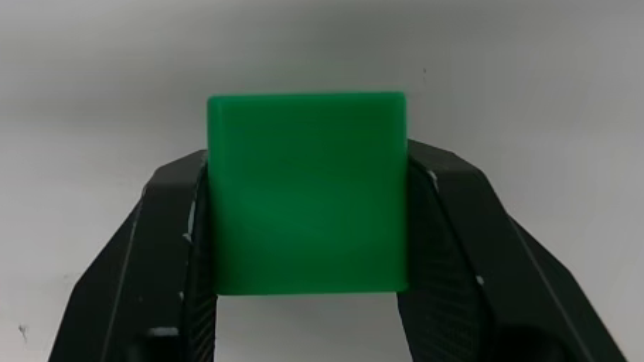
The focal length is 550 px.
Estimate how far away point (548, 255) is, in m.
0.063
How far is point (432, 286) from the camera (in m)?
0.071
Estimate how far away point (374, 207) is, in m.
0.077
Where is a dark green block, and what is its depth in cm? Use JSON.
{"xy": [306, 167], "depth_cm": 7.8}
